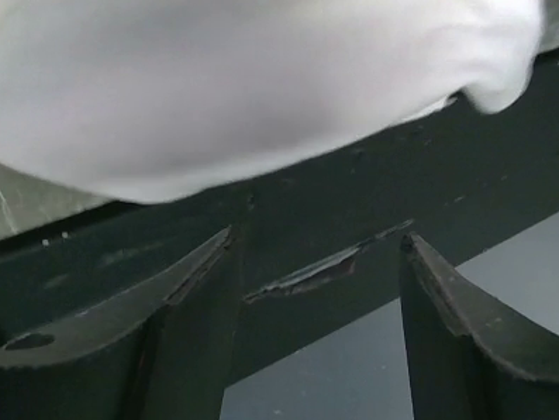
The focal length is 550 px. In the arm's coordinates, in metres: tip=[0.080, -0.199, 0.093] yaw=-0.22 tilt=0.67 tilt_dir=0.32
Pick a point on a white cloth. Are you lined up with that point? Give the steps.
White cloth: at (140, 19)
Where the gripper would land, going straight down: (206, 128)
Offset right in the image ~ -0.017 m
Offset up in the image ~ 0.044 m
Image right, in the arm's axes = (cos(yaw), sin(yaw)) = (cos(-0.22), sin(-0.22)) = (0.976, -0.218)
Image up, in the arm's axes = (-sin(yaw), cos(yaw)) = (0.218, 0.976)
Move = offset right * image right + offset up * image up = -0.017 * (0.976, -0.218) + 0.044 * (0.218, 0.976) = (-0.007, 0.047) m
Target = tip + move = (0.080, -0.199) + (-0.007, 0.047) = (0.073, -0.152) m
Distance to move = sqrt((-0.007)**2 + 0.047**2) = 0.048 m
Lined up (within 0.02 m)? 0.048 >= 0.02, so no
